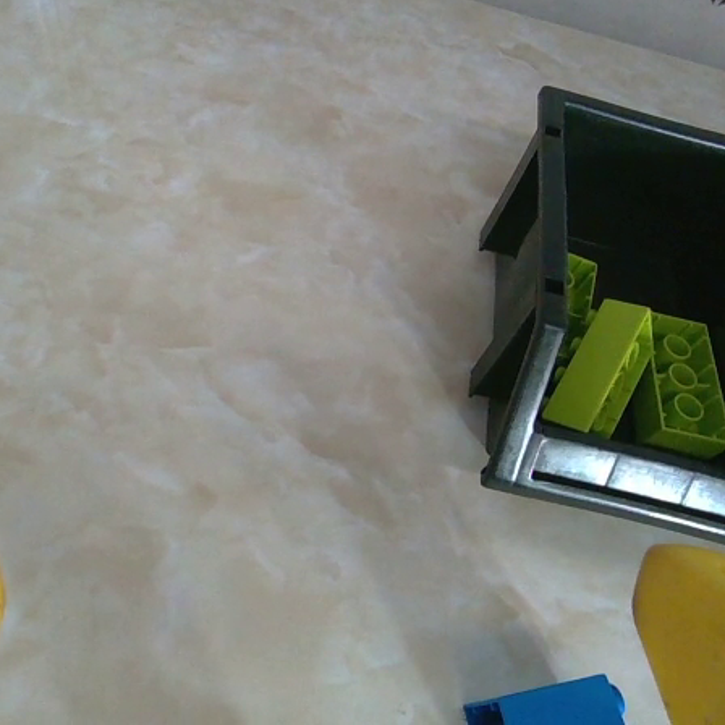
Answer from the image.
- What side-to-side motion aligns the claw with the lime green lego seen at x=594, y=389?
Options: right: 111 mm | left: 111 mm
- right: 111 mm
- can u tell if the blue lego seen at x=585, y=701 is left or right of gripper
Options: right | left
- right
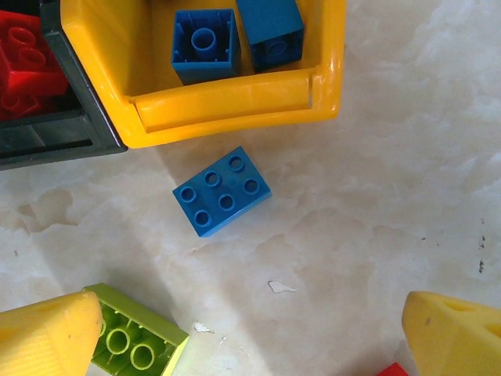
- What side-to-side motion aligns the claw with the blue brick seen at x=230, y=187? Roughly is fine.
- Left: 12 mm
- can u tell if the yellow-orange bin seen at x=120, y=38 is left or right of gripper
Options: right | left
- left
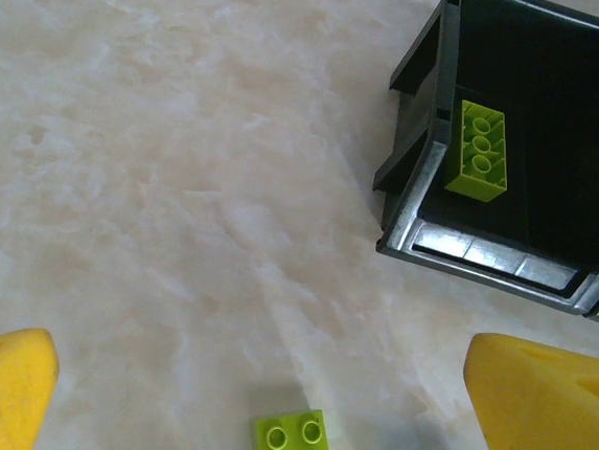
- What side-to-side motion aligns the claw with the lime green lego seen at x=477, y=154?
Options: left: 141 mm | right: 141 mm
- right: 141 mm
